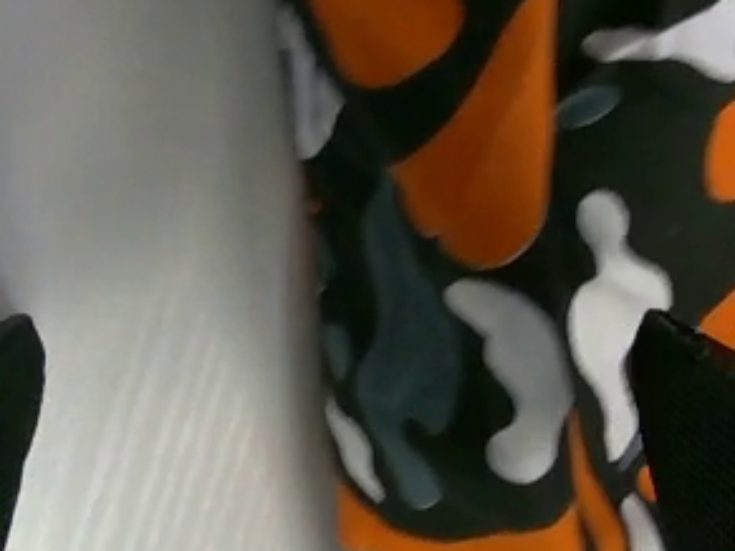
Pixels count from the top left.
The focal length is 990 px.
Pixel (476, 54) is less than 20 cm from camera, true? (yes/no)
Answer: yes
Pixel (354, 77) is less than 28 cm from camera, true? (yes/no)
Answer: yes
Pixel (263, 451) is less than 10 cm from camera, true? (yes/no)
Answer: no
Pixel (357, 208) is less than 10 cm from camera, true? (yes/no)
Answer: no
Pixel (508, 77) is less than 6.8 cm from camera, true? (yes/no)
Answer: no
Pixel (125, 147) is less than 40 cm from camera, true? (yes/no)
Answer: yes
